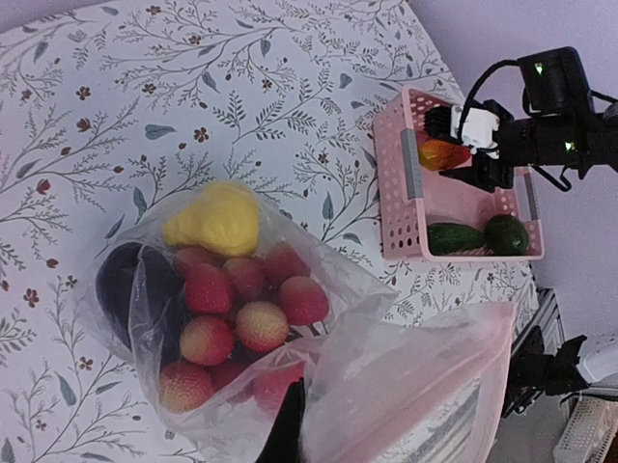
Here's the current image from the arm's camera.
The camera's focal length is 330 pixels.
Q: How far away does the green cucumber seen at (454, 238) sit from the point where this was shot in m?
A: 0.391 meters from the camera.
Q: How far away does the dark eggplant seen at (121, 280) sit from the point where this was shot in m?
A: 0.220 meters from the camera.
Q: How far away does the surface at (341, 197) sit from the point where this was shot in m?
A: 0.381 meters from the camera.
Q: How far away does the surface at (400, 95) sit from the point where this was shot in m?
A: 0.355 meters from the camera.
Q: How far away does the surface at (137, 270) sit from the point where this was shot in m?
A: 0.223 meters from the camera.
